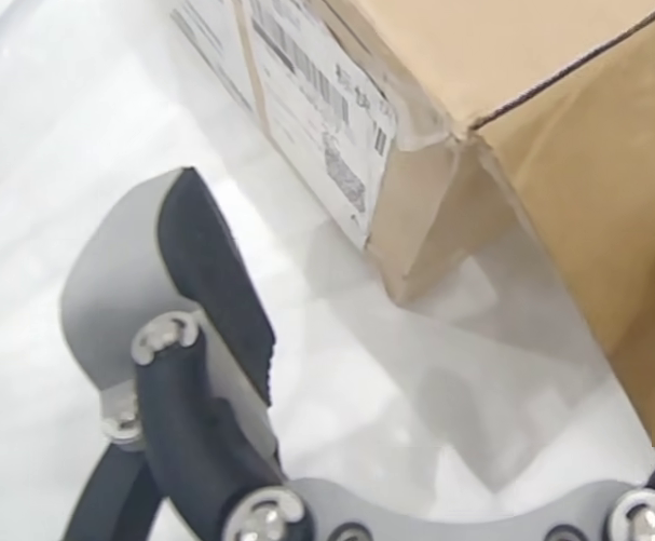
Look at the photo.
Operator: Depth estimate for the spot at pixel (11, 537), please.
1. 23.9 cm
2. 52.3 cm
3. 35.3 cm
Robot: 1. 23.9 cm
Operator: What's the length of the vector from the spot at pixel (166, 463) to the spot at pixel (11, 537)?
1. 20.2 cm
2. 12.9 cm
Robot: 1. 20.2 cm
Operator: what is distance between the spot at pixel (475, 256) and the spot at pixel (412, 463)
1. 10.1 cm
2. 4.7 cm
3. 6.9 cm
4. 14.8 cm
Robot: 1. 10.1 cm
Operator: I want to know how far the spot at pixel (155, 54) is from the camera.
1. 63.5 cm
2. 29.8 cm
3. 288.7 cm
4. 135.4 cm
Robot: 2. 29.8 cm
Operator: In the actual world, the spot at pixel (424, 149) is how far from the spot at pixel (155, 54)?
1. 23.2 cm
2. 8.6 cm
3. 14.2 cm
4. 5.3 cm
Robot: 1. 23.2 cm
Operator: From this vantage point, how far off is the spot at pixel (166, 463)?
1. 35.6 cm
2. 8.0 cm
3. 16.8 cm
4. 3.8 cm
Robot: 2. 8.0 cm
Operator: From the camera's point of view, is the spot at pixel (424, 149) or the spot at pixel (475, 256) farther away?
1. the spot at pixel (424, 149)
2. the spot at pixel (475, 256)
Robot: 2. the spot at pixel (475, 256)
